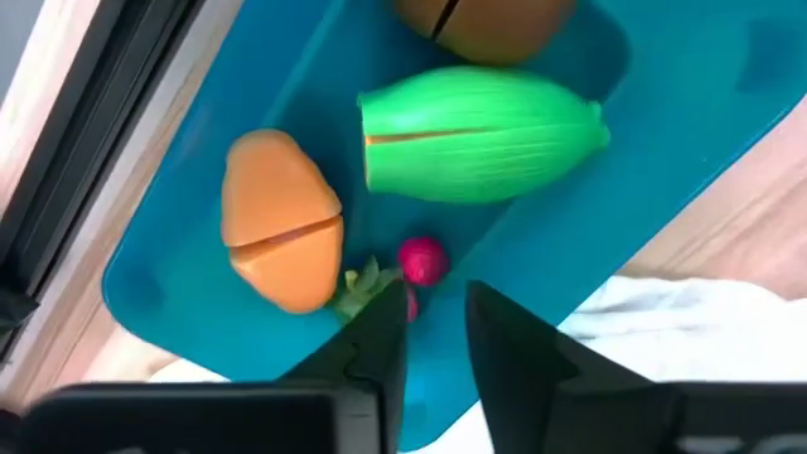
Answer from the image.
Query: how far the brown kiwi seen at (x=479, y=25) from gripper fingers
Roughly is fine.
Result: Something like 0.08 m.
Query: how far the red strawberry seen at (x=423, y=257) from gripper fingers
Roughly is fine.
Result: Something like 0.07 m.
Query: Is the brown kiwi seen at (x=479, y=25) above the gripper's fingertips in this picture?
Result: Yes.
